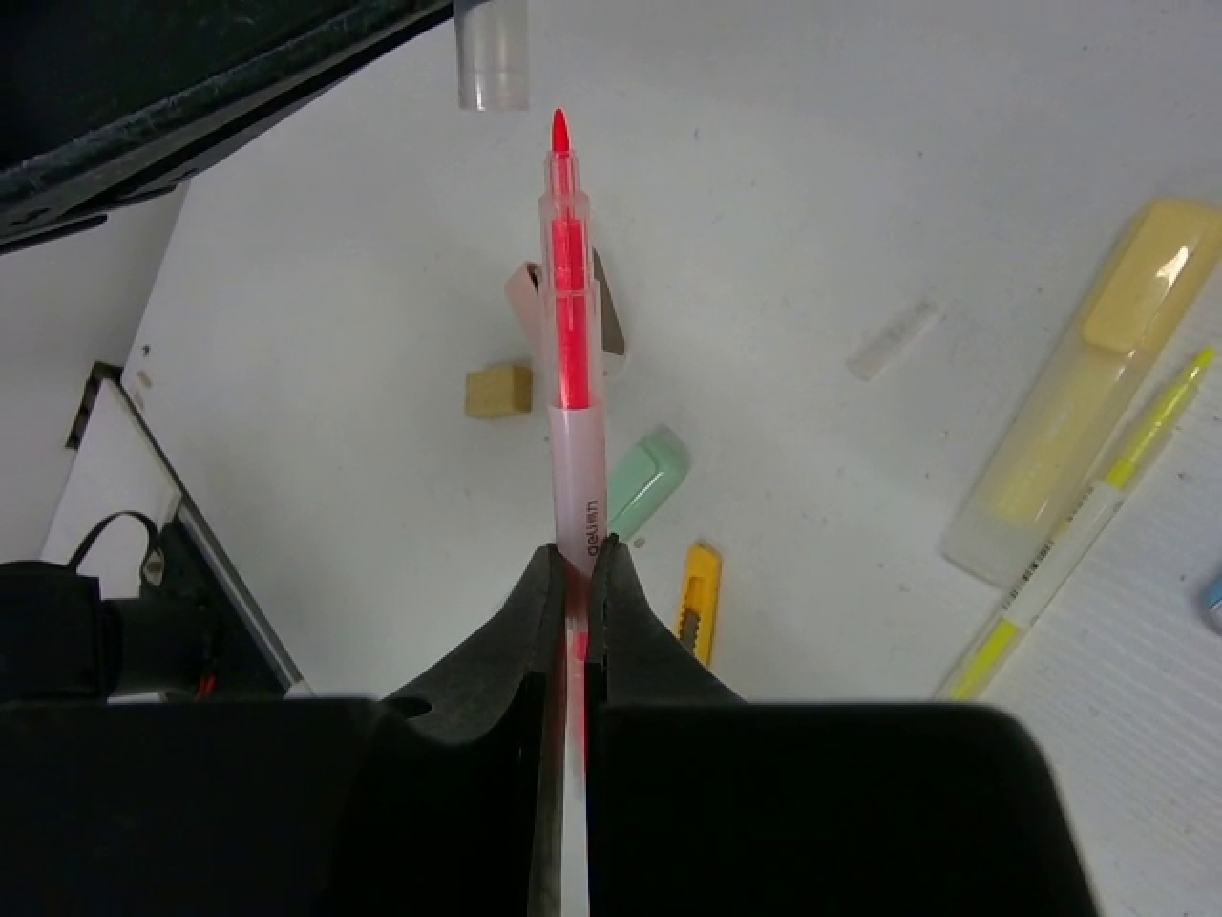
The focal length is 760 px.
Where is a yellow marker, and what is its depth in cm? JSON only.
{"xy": [1045, 574], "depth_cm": 21.8}
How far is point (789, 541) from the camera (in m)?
0.273
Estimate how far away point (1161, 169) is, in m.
0.215
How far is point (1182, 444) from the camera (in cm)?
20.6
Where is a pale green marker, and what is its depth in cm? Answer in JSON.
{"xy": [646, 476], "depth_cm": 29.6}
